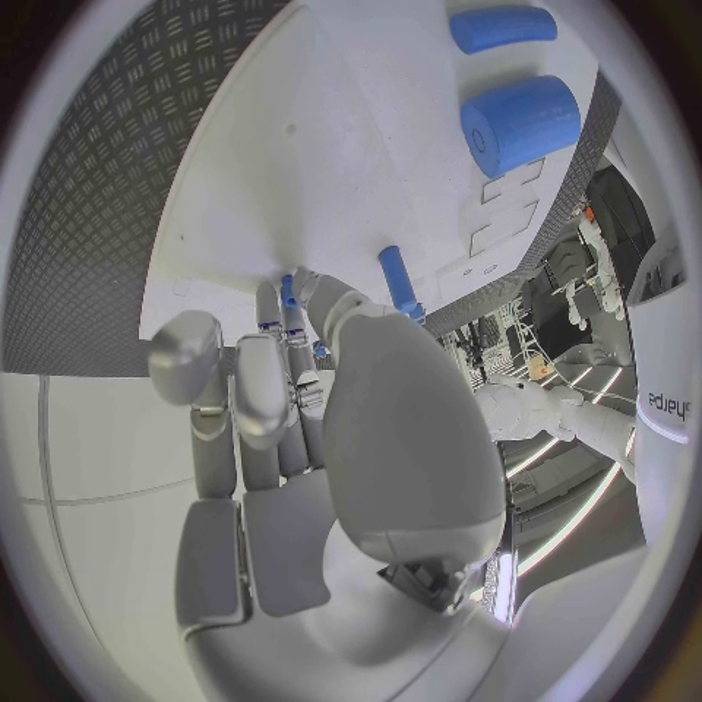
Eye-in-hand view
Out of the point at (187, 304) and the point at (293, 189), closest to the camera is the point at (293, 189).
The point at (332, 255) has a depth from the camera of five inches.
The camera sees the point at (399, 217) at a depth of five inches.
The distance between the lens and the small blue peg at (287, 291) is five inches.
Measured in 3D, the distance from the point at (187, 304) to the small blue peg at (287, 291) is three inches.
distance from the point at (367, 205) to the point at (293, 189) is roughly two inches
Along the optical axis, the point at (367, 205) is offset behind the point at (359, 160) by one inch.
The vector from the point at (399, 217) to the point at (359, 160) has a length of two inches.
